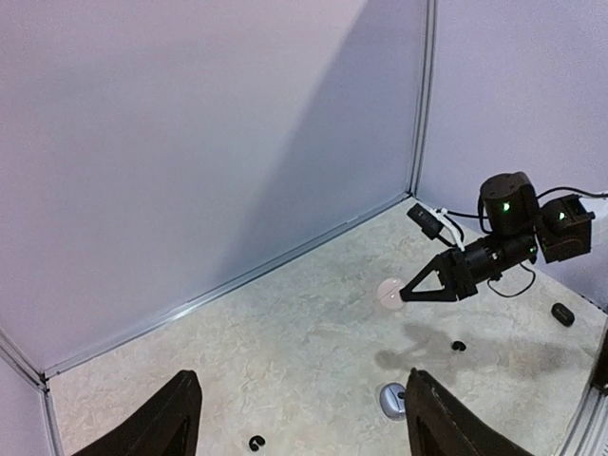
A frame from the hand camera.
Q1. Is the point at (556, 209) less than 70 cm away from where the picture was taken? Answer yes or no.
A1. Yes

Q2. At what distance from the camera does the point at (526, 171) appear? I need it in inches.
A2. About 27.7 in from the camera.

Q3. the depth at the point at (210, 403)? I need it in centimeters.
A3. Roughly 48.4 cm.

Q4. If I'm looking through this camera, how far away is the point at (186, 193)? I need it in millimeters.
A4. The camera is 570 mm from the point at (186, 193).

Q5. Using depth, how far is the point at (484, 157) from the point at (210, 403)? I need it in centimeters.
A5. The distance is about 89.2 cm.

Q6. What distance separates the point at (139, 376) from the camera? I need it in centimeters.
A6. It's about 51.6 cm away.

